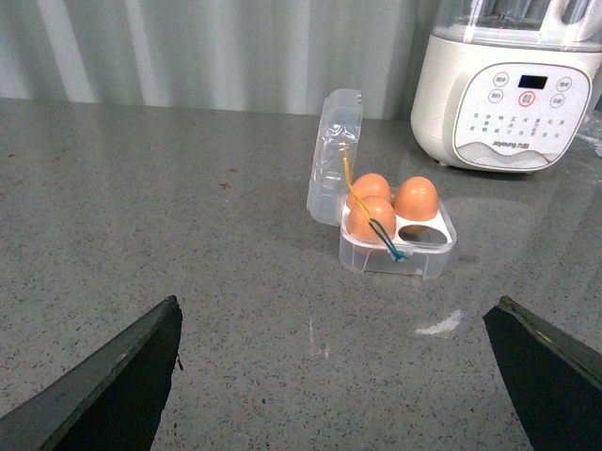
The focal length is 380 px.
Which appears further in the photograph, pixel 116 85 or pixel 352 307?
pixel 116 85

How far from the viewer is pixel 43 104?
28.70 inches

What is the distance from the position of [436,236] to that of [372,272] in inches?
2.77

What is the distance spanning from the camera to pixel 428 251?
0.31m

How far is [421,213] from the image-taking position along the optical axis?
1.141ft

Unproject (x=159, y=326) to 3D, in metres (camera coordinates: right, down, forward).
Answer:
(-0.032, 0.022, 0.085)

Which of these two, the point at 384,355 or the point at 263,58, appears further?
the point at 263,58

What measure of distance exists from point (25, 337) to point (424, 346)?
277 mm

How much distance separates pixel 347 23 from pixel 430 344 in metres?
0.61

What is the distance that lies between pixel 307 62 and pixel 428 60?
0.26m

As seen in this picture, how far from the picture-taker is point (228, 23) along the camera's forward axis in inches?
26.63

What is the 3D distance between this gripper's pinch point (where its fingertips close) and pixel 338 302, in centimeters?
20.1

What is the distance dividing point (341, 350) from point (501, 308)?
176 millimetres

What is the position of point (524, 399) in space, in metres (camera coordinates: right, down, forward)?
(0.053, 0.040, 0.087)

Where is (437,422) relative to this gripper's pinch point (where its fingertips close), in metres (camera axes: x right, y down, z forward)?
(0.072, 0.091, 0.117)

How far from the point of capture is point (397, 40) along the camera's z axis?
0.68 meters

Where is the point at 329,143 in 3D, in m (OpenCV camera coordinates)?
(0.022, -0.067, 0.285)

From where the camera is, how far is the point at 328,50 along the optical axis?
0.69m

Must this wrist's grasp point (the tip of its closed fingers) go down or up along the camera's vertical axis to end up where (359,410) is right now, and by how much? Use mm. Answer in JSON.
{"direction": "down", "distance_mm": 85}

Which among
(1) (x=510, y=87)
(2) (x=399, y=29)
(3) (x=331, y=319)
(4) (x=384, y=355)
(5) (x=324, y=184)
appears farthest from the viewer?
(2) (x=399, y=29)

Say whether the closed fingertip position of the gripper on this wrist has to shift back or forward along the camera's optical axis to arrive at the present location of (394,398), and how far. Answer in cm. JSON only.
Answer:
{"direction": "forward", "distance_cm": 12.8}

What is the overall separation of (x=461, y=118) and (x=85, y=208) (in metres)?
0.46

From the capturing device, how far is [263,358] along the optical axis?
0.821 ft

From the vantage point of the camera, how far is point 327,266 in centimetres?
33.7

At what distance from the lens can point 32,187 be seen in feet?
1.44

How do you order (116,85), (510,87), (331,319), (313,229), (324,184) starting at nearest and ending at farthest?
(331,319) → (324,184) → (313,229) → (510,87) → (116,85)
